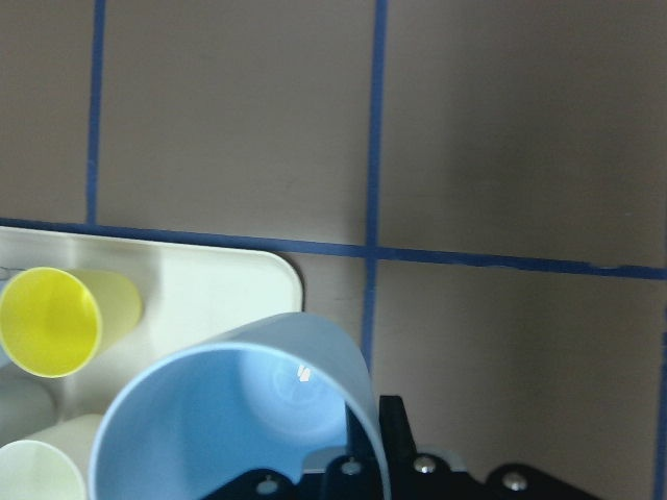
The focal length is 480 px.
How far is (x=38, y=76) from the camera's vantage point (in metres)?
0.41

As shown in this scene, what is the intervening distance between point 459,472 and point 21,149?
1.455 feet

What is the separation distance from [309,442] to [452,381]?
0.22m

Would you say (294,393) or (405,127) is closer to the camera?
(294,393)

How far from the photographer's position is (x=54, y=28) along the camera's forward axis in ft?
1.33

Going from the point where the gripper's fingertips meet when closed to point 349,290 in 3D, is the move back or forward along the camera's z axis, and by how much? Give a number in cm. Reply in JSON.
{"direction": "forward", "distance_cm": 23.8}

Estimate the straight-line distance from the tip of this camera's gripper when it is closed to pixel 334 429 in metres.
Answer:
0.05

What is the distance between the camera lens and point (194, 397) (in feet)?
0.59

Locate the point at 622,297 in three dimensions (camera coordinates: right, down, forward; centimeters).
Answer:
(22.7, 3.6, 38.3)

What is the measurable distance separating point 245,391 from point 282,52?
29.0 centimetres

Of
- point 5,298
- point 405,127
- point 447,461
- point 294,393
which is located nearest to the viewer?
point 447,461

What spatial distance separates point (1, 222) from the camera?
1.362 ft

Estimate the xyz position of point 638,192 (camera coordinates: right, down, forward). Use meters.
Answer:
(0.237, -0.047, 0.379)

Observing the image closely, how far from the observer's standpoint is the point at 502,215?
1.270 feet

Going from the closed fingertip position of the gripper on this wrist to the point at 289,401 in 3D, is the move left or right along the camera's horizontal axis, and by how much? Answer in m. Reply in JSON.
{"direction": "left", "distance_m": 0.033}

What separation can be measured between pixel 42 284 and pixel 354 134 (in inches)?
10.07

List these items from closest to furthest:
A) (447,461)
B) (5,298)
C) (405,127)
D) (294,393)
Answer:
(447,461)
(294,393)
(5,298)
(405,127)

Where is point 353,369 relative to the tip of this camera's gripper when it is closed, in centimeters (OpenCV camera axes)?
(-0.6, -1.7, 0.7)

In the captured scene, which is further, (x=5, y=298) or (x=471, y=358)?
(x=471, y=358)

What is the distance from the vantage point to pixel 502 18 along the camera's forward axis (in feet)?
1.25

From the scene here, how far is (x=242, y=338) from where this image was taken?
14.4 cm

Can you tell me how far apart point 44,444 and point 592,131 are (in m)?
0.46

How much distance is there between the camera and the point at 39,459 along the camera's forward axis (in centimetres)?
32.9

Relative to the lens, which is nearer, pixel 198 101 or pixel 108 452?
pixel 108 452

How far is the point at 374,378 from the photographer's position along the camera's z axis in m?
0.40

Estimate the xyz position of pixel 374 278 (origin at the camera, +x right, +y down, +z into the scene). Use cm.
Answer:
(3.1, 2.2, 39.6)

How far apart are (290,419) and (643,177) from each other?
338 mm
